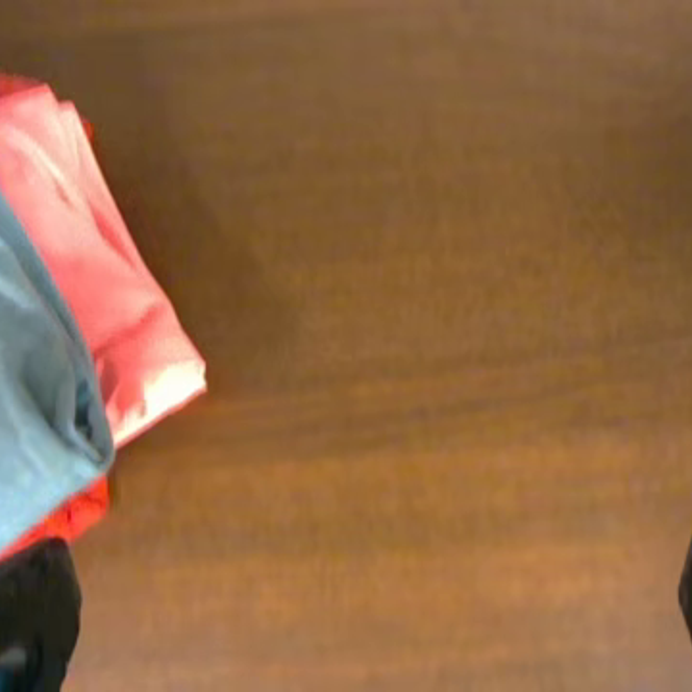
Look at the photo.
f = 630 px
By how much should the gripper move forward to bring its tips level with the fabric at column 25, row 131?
24 cm in the pointing direction.
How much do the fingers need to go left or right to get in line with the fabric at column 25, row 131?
I'd say 17 cm left.
